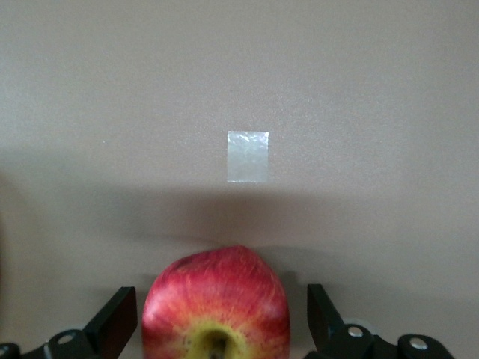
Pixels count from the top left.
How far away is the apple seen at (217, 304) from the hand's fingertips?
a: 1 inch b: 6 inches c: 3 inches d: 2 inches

d

